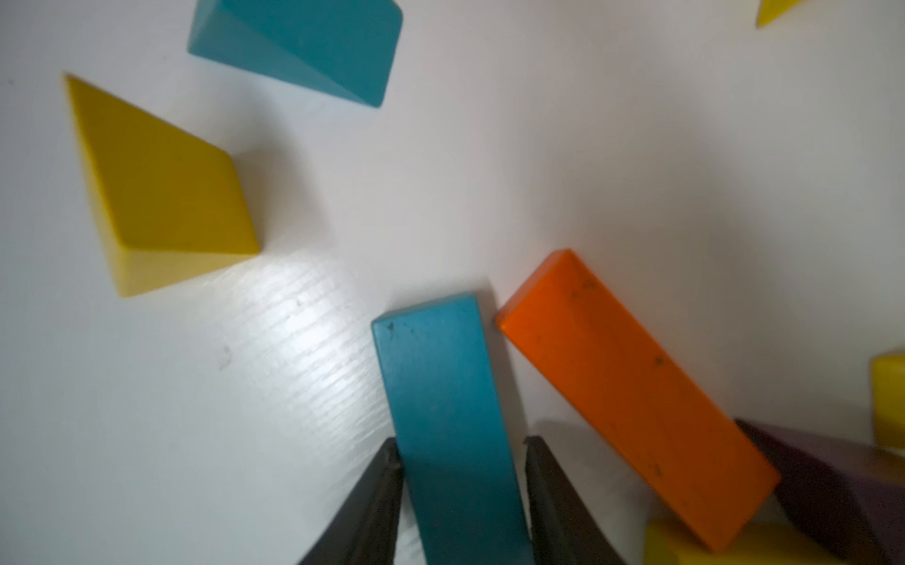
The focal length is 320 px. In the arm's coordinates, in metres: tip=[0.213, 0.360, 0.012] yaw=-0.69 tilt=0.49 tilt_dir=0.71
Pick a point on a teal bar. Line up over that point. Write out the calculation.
Teal bar: at (440, 391)
Going straight down, the gripper lands at: (460, 457)
Error right in the image ~ -0.007 m
Error up in the image ~ 0.021 m
Image right, in the arm's axes = (cos(yaw), sin(yaw)) = (cos(-0.69), sin(-0.69)) = (0.771, -0.637)
Image up, in the arm's axes = (-sin(yaw), cos(yaw)) = (0.637, 0.771)
Move = error right * image right + error up * image up = -0.007 * (0.771, -0.637) + 0.021 * (0.637, 0.771) = (0.008, 0.021) m
Target = tip + move = (0.213, 0.360) + (0.008, 0.021) = (0.221, 0.381) m
Distance to move = sqrt(0.008**2 + 0.021**2) = 0.022 m
Lined up to begin with (within 0.02 m)? 0.022 >= 0.02, so no
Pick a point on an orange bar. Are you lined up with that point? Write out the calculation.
Orange bar: at (632, 391)
Going straight down, the gripper lands at: (460, 457)
Error right in the image ~ 0.049 m
Error up in the image ~ 0.019 m
Image right, in the arm's axes = (cos(yaw), sin(yaw)) = (cos(-0.69), sin(-0.69)) = (0.771, -0.637)
Image up, in the arm's axes = (-sin(yaw), cos(yaw)) = (0.637, 0.771)
Move = error right * image right + error up * image up = 0.049 * (0.771, -0.637) + 0.019 * (0.637, 0.771) = (0.050, -0.017) m
Target = tip + move = (0.213, 0.360) + (0.050, -0.017) = (0.263, 0.343) m
Distance to move = sqrt(0.050**2 + (-0.017)**2) = 0.053 m
Lined up (within 0.02 m)? 0.053 >= 0.02, so no
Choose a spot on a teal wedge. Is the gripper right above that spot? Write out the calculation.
Teal wedge: at (304, 43)
Going straight down, the gripper lands at: (460, 457)
Error right in the image ~ -0.041 m
Error up in the image ~ 0.105 m
Image right, in the arm's axes = (cos(yaw), sin(yaw)) = (cos(-0.69), sin(-0.69)) = (0.771, -0.637)
Image up, in the arm's axes = (-sin(yaw), cos(yaw)) = (0.637, 0.771)
Move = error right * image right + error up * image up = -0.041 * (0.771, -0.637) + 0.105 * (0.637, 0.771) = (0.035, 0.107) m
Target = tip + move = (0.213, 0.360) + (0.035, 0.107) = (0.248, 0.467) m
Distance to move = sqrt(0.035**2 + 0.107**2) = 0.113 m
Lined up (within 0.02 m)? 0.113 >= 0.02, so no
